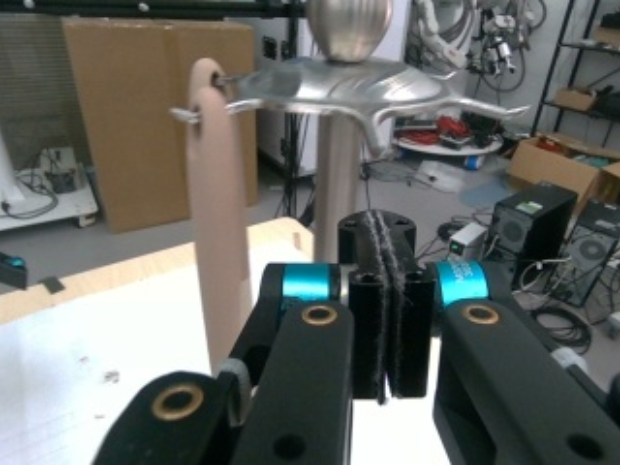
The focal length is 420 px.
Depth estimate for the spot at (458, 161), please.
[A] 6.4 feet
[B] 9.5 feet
B

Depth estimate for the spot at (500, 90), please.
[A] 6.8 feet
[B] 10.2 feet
B

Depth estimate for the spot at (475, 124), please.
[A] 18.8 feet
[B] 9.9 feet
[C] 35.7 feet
B

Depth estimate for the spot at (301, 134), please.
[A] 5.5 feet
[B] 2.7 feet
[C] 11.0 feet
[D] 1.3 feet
A

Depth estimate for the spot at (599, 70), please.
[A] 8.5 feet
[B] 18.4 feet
A

